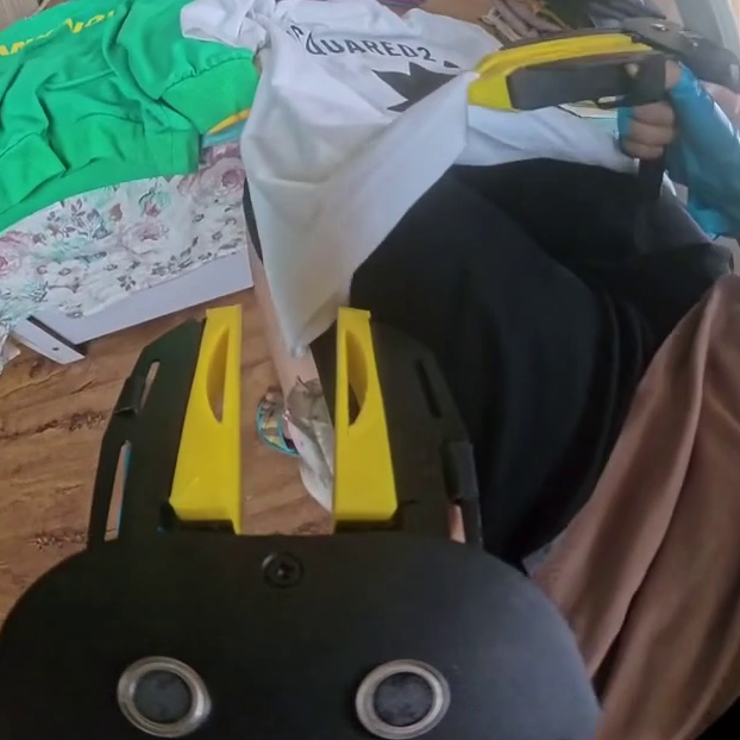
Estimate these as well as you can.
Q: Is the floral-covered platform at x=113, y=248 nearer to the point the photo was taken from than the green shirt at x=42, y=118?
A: no
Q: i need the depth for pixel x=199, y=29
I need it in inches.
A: Roughly 9.6 in.
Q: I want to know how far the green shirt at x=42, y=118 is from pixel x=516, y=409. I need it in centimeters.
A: 58.6 cm
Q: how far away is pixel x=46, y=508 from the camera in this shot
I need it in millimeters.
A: Approximately 664 mm.
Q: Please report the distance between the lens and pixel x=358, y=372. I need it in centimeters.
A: 9.6 cm.
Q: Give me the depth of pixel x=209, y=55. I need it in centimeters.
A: Roughly 25.9 cm.
